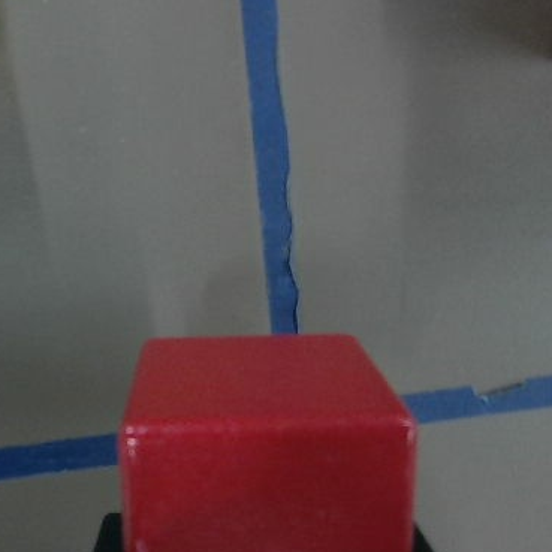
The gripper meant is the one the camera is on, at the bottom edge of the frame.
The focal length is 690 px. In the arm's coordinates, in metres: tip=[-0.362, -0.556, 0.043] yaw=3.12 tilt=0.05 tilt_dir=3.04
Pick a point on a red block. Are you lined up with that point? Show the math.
Red block: at (267, 448)
Where the gripper would land: (253, 549)
Error right in the picture ≈ -0.002 m
Error up in the picture ≈ 0.037 m
Picture right, in the arm's axes = (cos(yaw), sin(yaw)) = (cos(3.12), sin(3.12)) = (-1.000, 0.022)
Picture up, in the arm's axes = (-sin(yaw), cos(yaw)) = (-0.022, -1.000)
Move = error right × picture right + error up × picture up = -0.002 × (-1.000, 0.022) + 0.037 × (-0.022, -1.000) = (0.001, -0.037) m
New position = tip + move = (-0.362, -0.556) + (0.001, -0.037) = (-0.361, -0.593) m
Length of the move = √(0.001² + (-0.037)²) = 0.037 m
Lined up (within 0.02 m)? 0.037 ≥ 0.02, so no
